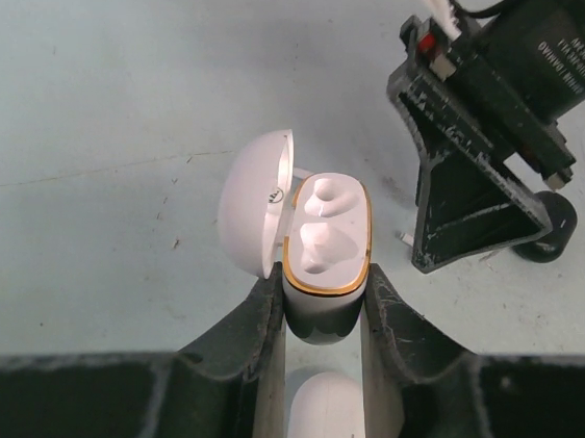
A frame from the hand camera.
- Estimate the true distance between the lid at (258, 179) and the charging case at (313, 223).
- 2 cm
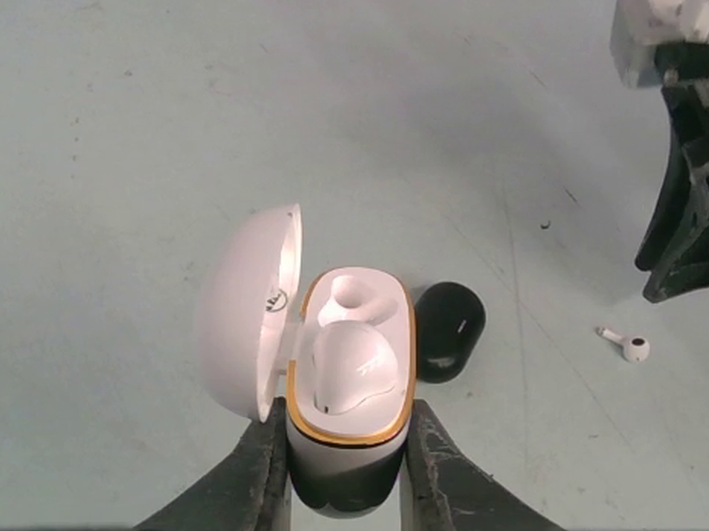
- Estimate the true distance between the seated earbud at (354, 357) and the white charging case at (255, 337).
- 2 cm
